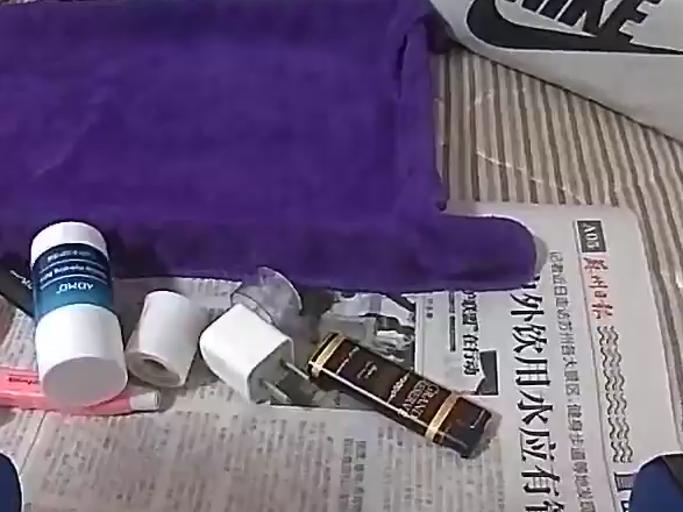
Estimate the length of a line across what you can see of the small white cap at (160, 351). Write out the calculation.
True size ≈ 4.0 cm
Endpoints: (149, 383), (181, 295)
Apparent size = sqrt((181 - 149)^2 + (383 - 295)^2) = 94 px
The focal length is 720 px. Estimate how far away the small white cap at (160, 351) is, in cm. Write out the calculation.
Depth = focal length * true size / apparent size = 720 * 4.0 / 94 = 30.6 cm
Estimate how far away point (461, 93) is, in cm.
44.1
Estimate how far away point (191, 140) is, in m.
0.41
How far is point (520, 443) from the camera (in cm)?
28.1
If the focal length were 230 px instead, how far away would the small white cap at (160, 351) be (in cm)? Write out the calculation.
Depth = focal length * true size / apparent size = 230 * 4.0 / 94 = 9.8 cm
